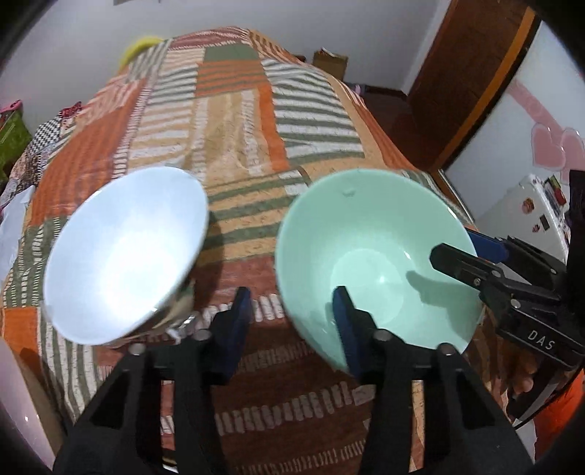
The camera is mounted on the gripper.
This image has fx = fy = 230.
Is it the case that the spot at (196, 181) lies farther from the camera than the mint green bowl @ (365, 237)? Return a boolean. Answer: false
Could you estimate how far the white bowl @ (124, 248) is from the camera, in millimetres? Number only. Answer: 152
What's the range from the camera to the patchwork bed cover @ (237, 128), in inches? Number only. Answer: 9.7
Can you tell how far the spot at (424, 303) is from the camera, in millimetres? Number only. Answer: 145
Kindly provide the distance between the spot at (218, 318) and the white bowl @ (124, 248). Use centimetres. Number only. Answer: 12.9
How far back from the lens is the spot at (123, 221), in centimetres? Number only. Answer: 15.0
